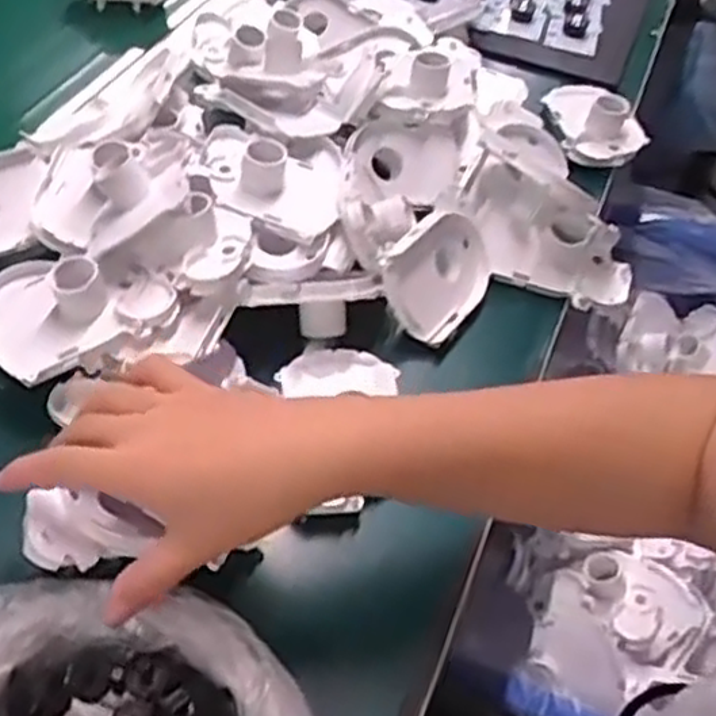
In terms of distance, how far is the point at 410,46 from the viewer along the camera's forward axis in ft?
2.245

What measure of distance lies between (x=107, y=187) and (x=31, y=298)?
0.252 ft

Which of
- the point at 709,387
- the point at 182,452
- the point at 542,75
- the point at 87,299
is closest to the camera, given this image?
the point at 182,452

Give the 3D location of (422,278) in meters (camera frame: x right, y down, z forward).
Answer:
(0.037, -0.049, 0.536)

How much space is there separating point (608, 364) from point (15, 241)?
1.779 feet

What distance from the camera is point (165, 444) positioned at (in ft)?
1.225

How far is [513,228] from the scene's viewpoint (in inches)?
23.08

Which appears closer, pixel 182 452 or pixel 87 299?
pixel 182 452

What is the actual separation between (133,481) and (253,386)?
12.7cm

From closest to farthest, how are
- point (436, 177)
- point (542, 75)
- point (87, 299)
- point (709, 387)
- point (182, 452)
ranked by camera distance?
point (182, 452) < point (709, 387) < point (87, 299) < point (436, 177) < point (542, 75)

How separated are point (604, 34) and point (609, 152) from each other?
0.620ft

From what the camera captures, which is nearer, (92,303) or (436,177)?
(92,303)

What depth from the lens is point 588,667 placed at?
0.640 m

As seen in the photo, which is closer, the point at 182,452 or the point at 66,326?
the point at 182,452

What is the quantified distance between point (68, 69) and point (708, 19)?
764mm

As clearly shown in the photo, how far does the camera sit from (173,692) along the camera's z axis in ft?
1.256

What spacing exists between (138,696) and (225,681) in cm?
3.8

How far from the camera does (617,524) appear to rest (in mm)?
426

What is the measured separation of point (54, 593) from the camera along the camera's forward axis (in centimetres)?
38.6

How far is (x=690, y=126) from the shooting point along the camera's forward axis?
109.8 centimetres

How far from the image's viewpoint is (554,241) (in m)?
0.580

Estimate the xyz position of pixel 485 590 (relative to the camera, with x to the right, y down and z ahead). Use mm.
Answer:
(89, 167, 680)

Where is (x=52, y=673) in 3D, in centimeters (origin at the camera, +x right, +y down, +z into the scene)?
(-13.5, 13.7, 38.8)
